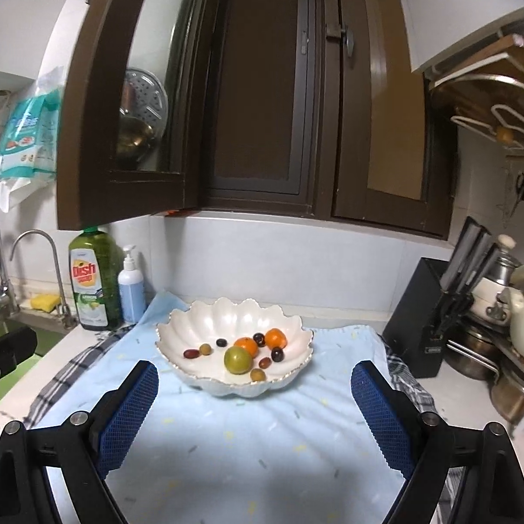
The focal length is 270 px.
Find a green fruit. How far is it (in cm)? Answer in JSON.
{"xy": [237, 360], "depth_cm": 43.8}
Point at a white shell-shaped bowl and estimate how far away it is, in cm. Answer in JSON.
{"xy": [225, 319], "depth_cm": 58.5}
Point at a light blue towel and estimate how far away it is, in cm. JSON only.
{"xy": [283, 469], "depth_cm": 28.0}
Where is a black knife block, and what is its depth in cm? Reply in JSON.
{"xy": [410, 336], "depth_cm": 46.9}
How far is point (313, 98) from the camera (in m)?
0.561
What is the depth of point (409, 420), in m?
0.069
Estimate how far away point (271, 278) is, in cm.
59.9
